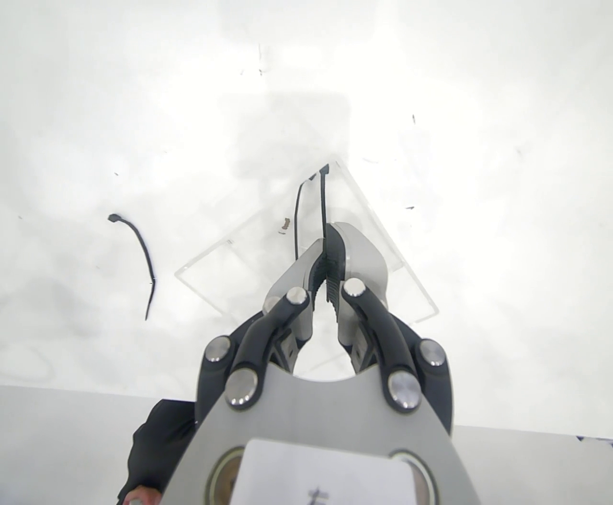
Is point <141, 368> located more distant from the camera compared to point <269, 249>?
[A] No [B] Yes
[B] Yes

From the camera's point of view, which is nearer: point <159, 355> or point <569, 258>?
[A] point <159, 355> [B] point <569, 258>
[B] point <569, 258>

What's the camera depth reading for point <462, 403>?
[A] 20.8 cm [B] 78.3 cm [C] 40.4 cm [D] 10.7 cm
[A] 20.8 cm

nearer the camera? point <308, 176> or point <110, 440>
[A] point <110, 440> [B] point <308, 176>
[B] point <308, 176>

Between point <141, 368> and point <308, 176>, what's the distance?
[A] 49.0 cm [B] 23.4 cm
[B] 23.4 cm

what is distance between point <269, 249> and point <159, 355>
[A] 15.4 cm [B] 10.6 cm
[A] 15.4 cm

